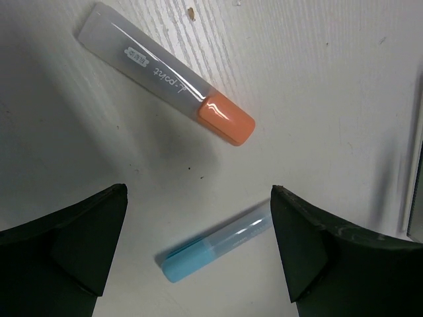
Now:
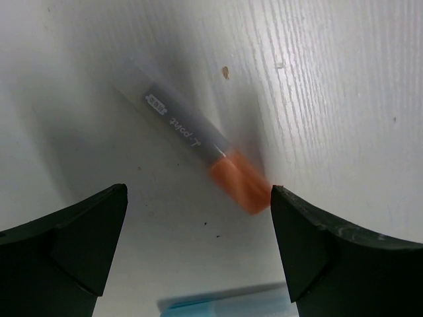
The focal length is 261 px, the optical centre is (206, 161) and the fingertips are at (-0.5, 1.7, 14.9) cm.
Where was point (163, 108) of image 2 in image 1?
[145, 60]
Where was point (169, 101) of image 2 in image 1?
[148, 50]
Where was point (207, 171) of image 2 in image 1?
[193, 115]
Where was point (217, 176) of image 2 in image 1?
[204, 117]
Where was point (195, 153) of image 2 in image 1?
[181, 98]
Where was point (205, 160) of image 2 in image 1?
[191, 104]
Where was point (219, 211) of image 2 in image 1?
[201, 153]
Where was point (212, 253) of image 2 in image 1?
[198, 195]
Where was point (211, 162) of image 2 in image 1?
[197, 105]
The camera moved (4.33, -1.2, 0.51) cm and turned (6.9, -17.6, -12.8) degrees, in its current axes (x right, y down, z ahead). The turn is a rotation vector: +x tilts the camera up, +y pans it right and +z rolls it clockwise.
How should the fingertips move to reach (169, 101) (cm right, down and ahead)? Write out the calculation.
Same point in image 1: (148, 50)
Lens distortion: small
Corrected for the turn = (148, 50) rotated by (-6.9, 17.6, 12.8) degrees = (251, 85)
Disparity in x = 251 - 169 = 82 px
Pixels from centre = 251 - 206 = 45 px
Depth = (focal length * move right - pixels from centre * move ahead) / disparity = (261 * 4.33 - 45 * 0.51) / 82 = (1130.13 - 22.95) / 82 = 1107.18 / 82 = 13.5 cm
Right of the camera = (x - centre x) * depth / focal length = (169 - 206) * 13.5 / 261 = -1.9 cm
Down from the camera = (y - centre y) * depth / focal length = (101 - 161) * 13.5 / 261 = -3.1 cm
Offset = (right, down, depth) - fingertips = (-1.9, -3.1, 13.5) - (-0.5, 1.7, 14.9) = (-1.4, -4.8, -1.4) cm
Between the fingers? no
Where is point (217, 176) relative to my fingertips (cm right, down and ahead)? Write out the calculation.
Same point in image 1: (204, 117)
Lens distortion: small
Corrected for the turn = (204, 117) rotated by (-6.9, 17.6, 12.8) degrees = (292, 157)
Disparity in x = 292 - 217 = 75 px
Pixels from centre = 292 - 206 = 86 px
Depth = (focal length * move right - pixels from centre * move ahead) / disparity = (261 * 4.33 - 86 * 0.51) / 75 = (1130.13 - 43.86) / 75 = 1086.27 / 75 = 14.5 cm
Right of the camera = (x - centre x) * depth / focal length = (217 - 206) * 14.5 / 261 = 0.6 cm
Down from the camera = (y - centre y) * depth / focal length = (176 - 161) * 14.5 / 261 = 0.8 cm
Offset = (right, down, depth) - fingertips = (0.6, 0.8, 14.5) - (-0.5, 1.7, 14.9) = (1.1, -0.9, -0.4) cm
Between the fingers? yes
